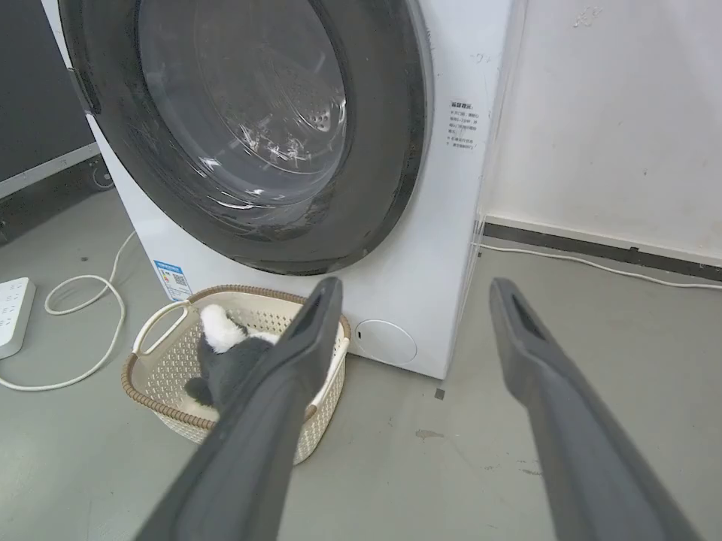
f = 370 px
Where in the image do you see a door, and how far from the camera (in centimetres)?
(x=248, y=128), 54 cm
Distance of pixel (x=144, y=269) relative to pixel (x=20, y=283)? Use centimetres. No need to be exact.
26
